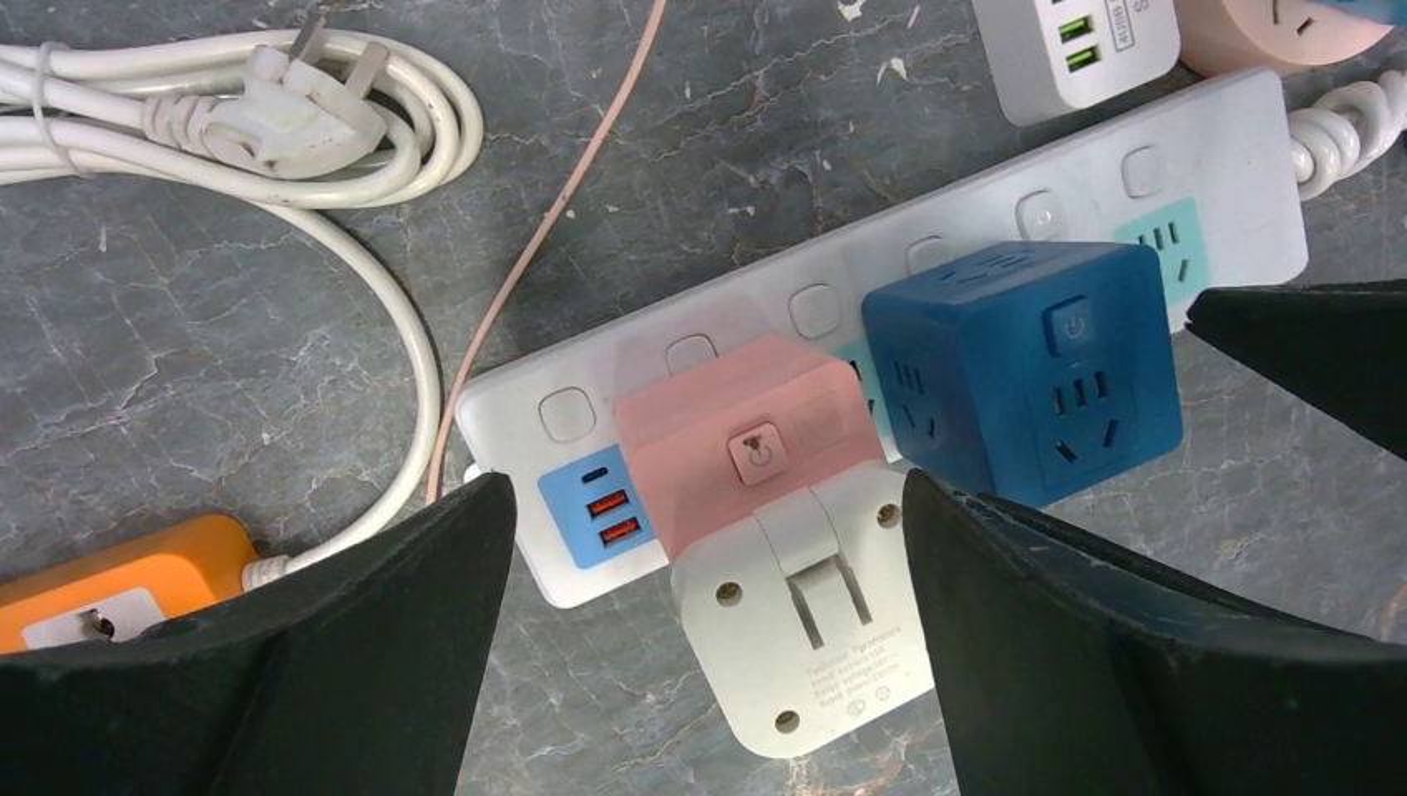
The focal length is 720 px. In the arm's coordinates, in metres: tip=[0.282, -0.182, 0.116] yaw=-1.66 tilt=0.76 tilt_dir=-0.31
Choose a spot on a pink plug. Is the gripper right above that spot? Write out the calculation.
Pink plug: at (747, 440)
Where the gripper would land: (690, 469)
Error right in the picture ≈ 0.013 m
Error up in the picture ≈ 0.007 m
Picture right, in the arm's axes = (cos(yaw), sin(yaw)) = (cos(-1.66), sin(-1.66)) = (-0.089, -0.996)
Picture up, in the arm's axes = (-sin(yaw), cos(yaw)) = (0.996, -0.089)
Move = error right × picture right + error up × picture up = 0.013 × (-0.089, -0.996) + 0.007 × (0.996, -0.089) = (0.006, -0.014) m
Goal = tip + move = (0.282, -0.182) + (0.006, -0.014) = (0.288, -0.196) m
Distance to move = √(0.006² + (-0.014)²) = 0.015 m
Lined up (within 0.02 m)? 0.015 < 0.02, so yes
